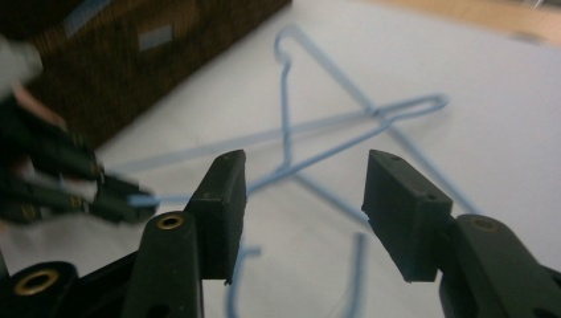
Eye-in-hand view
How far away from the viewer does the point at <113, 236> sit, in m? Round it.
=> 0.25 meters
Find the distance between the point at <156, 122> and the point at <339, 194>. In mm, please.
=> 217 millimeters
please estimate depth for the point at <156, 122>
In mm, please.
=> 322 millimeters
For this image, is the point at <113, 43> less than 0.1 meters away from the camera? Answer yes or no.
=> no
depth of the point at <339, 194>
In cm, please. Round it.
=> 24 centimeters
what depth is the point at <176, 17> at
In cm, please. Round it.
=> 30 centimeters
